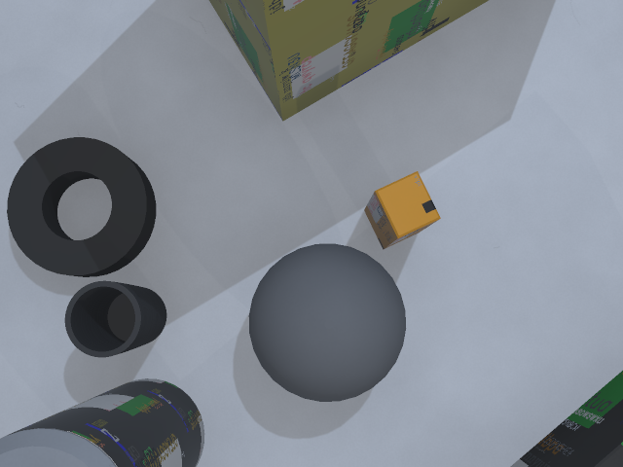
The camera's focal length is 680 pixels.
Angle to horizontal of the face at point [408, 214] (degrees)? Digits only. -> 0
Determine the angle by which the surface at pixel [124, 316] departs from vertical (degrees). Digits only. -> 90
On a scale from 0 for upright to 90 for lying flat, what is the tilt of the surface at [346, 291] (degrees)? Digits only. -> 67
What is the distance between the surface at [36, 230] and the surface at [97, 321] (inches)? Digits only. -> 2.0
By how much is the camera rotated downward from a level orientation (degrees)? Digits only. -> 84
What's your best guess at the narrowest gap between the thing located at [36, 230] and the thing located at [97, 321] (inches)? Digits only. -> 0.4
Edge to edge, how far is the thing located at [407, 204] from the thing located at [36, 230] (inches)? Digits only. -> 4.0
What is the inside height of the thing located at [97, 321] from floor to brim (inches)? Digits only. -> 1.8
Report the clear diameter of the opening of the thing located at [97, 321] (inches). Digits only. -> 1.0
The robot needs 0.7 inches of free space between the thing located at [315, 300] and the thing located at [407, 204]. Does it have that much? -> no
